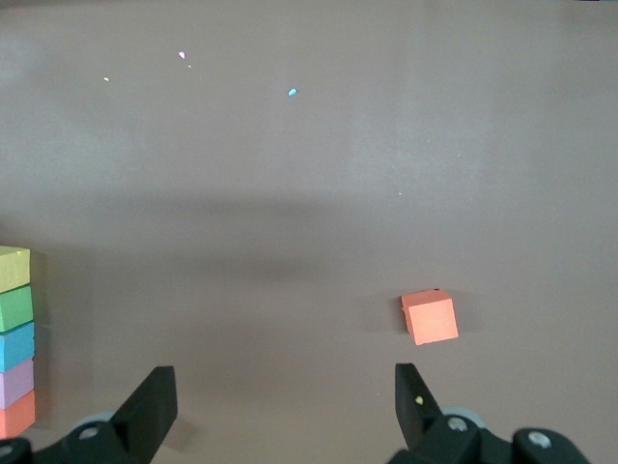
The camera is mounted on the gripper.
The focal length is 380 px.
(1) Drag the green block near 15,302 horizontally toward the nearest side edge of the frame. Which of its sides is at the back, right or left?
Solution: right
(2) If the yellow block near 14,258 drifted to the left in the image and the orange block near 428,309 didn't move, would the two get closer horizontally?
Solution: no
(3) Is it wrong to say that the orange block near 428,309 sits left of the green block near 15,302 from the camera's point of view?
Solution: yes
